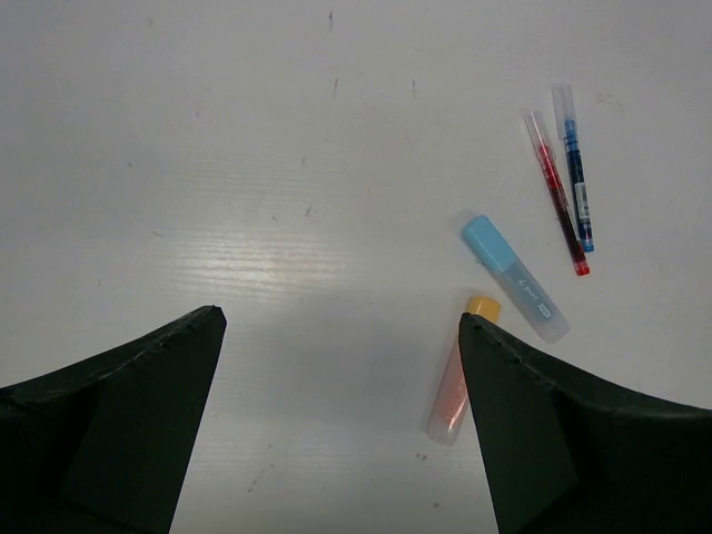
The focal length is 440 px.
lens-to-thin blue pen at pixel [562, 94] distance (millimetres): 368
axial distance tip to the yellow-orange cap at pixel [483, 306] (millimetres): 113
the yellow-orange cap at pixel [483, 306] side relative to gripper (left/right): right
side shift to align with the thin blue pen at pixel [562, 94] (millimetres; use signs: + is right): +179
